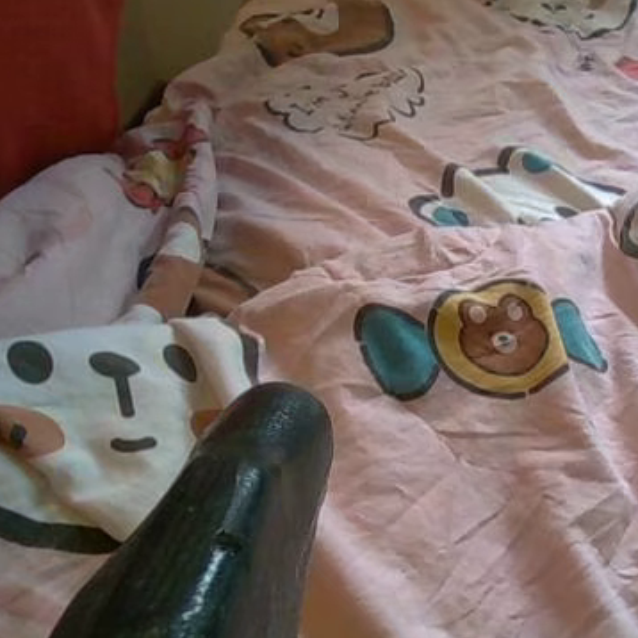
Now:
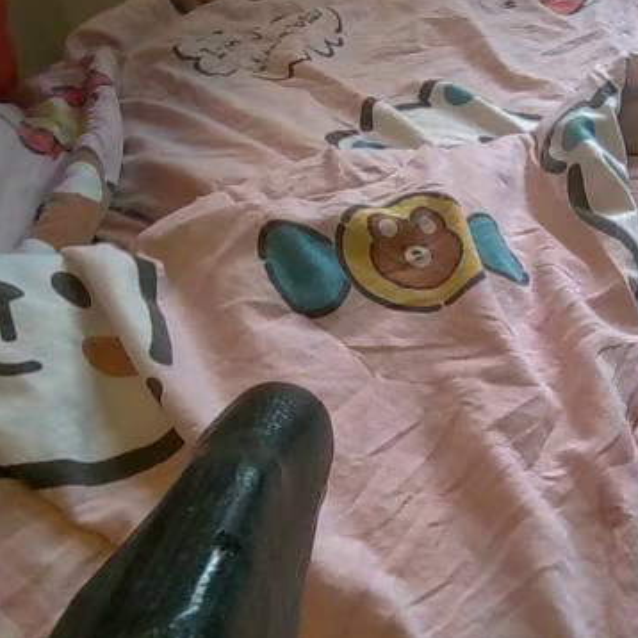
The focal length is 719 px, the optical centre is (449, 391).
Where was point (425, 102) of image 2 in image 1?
[503, 168]
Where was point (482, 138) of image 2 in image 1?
[558, 208]
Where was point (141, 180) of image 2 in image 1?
[234, 239]
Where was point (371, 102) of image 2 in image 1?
[453, 168]
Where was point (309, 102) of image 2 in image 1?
[393, 165]
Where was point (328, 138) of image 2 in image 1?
[411, 203]
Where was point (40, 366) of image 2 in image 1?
[154, 442]
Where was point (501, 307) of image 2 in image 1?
[583, 398]
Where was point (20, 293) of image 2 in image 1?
[137, 368]
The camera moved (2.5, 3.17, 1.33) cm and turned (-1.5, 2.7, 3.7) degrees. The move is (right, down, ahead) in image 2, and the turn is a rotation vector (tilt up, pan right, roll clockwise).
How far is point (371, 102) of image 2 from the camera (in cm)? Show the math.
Match in image 1: (453, 168)
Lens distortion: small
Corrected for the turn = (453, 168) rotated by (1.5, -2.7, -3.7) degrees = (404, 148)
Parallax in y = 148 - 102 = 46 px
Pixels from centre = 148 - 391 = -243 px
Depth = (focal length × move down - pixels from centre × move ahead) / parallax = (719 × 3.17 - (-243) × 1.33) / 46 = (2279.23 - (-323.19)) / 46 = 2602.42 / 46 = 56.6 cm
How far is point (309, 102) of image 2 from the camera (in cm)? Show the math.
Match in image 1: (393, 165)
Lens distortion: small
Corrected for the turn = (393, 165) rotated by (1.5, -2.7, -3.7) degrees = (343, 148)
Parallax in y = 148 - 102 = 46 px
Pixels from centre = 148 - 391 = -243 px
Depth = (focal length × move down - pixels from centre × move ahead) / parallax = (719 × 3.17 - (-243) × 1.33) / 46 = (2279.23 - (-323.19)) / 46 = 2602.42 / 46 = 56.6 cm
